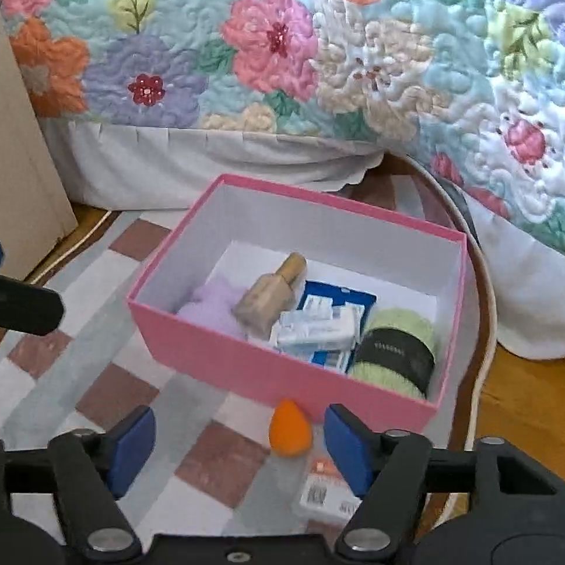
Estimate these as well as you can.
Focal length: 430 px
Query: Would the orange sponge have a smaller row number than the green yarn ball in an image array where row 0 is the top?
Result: no
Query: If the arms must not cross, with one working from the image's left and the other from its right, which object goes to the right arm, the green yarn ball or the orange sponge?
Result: the green yarn ball
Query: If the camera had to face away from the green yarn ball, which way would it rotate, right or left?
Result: left
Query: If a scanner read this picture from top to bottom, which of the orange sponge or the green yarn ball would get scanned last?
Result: the orange sponge
